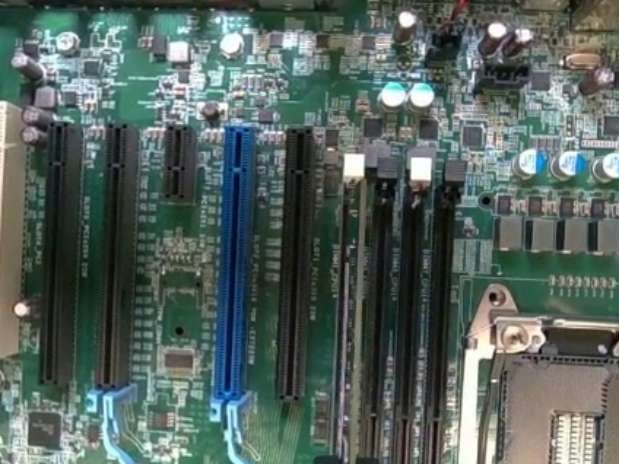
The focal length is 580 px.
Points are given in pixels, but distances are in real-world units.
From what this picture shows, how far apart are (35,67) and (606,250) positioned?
0.661ft

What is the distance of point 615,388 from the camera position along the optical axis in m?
0.189

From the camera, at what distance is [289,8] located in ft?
0.658

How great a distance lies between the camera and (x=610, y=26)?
0.193 meters

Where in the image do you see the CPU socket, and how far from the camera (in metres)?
(581,426), 0.189 metres

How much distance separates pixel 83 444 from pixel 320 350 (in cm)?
9.1

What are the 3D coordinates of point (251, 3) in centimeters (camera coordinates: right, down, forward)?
(-2.0, -7.8, 19.9)

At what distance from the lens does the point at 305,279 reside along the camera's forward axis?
19.2cm

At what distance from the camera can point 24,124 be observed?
7.71 inches

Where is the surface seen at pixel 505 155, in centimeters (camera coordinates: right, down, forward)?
(6.6, -2.6, 19.5)

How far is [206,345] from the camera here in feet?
0.650

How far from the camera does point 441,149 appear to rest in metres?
0.197

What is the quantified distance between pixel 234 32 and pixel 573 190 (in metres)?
0.127

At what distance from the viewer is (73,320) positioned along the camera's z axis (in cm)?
19.8

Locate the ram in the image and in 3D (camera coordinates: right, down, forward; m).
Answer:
(348, 337), at (0.013, 0.036, 0.194)

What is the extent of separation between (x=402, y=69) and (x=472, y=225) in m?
0.058
